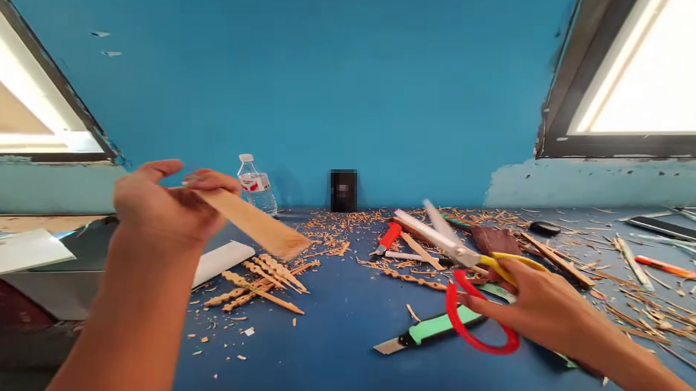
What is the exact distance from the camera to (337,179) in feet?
2.322

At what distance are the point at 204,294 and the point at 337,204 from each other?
42.8 cm

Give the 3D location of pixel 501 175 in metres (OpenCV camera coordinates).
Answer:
(0.476, -0.079, 0.689)

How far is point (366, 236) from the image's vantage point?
0.549m

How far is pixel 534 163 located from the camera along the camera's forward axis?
0.665m

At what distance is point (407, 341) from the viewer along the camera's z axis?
268mm

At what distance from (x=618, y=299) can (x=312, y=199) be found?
0.754 meters

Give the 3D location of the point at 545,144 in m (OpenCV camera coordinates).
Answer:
(0.552, -0.186, 0.630)

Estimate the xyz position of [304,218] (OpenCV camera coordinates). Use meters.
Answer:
(-0.125, 0.095, 0.675)

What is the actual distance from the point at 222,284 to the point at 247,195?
0.316m

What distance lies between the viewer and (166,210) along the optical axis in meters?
0.207

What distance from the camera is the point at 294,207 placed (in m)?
0.762

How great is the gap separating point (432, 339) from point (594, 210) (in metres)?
0.847

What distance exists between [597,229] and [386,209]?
0.588 meters

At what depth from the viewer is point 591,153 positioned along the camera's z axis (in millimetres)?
649

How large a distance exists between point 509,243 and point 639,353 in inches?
14.63

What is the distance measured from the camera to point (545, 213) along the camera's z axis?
665 mm

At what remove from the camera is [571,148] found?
640 mm
